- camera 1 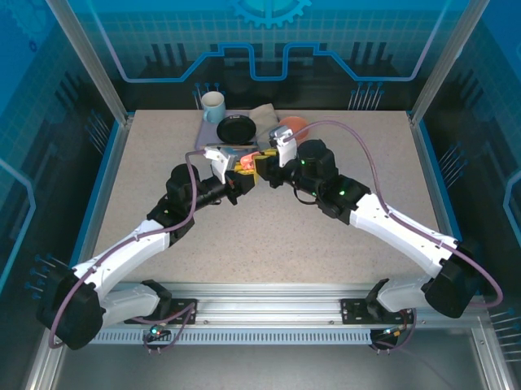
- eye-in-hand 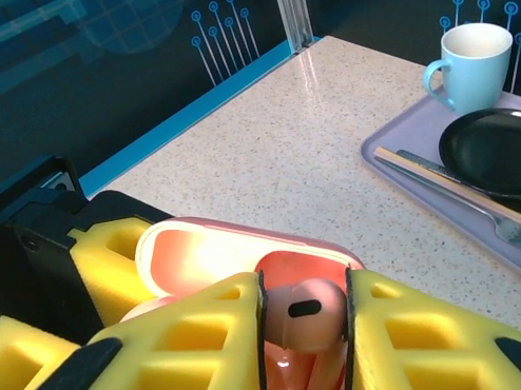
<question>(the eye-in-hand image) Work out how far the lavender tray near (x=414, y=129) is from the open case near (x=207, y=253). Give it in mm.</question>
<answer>~499 mm.</answer>
